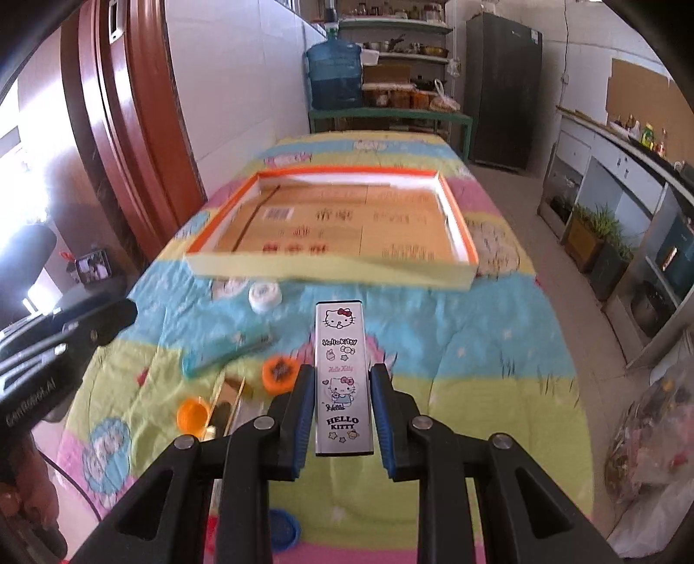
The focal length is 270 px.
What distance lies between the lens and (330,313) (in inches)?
5.47

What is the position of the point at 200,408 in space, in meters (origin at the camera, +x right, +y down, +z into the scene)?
(-0.107, 0.078, 0.166)

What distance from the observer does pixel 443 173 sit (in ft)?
1.441

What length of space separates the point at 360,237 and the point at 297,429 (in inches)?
9.73

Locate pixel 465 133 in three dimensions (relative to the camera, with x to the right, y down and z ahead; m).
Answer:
(0.612, -0.856, 1.046)

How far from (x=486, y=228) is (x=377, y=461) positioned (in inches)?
12.04

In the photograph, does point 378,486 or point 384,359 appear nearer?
point 378,486

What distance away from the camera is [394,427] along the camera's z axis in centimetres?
7.8

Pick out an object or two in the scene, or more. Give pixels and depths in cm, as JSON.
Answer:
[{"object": "shallow cardboard tray", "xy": [460, 243], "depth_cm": 26.4}, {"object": "slim white Hello Kitty box", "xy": [344, 382], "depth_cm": 11.5}, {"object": "white cap", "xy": [265, 296], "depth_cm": 23.0}, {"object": "teal tube", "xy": [226, 349], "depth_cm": 19.7}, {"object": "tabletop", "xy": [499, 347], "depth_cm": 19.4}]

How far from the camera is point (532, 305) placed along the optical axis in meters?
0.220

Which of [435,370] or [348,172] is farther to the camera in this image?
[348,172]

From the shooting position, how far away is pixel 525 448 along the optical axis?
0.136 meters

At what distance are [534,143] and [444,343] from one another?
2648 mm

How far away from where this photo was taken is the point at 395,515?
0.398 ft

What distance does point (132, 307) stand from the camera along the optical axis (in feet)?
0.428

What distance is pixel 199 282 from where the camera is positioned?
0.266 metres

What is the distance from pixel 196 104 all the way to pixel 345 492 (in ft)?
1.903

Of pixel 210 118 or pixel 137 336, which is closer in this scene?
pixel 137 336
